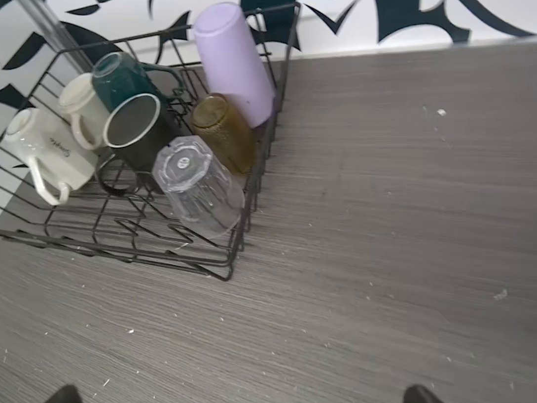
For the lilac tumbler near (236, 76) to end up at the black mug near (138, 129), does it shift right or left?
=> Left.
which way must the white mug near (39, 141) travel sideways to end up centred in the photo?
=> Right.
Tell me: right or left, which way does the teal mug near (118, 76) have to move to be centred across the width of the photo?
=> Right.
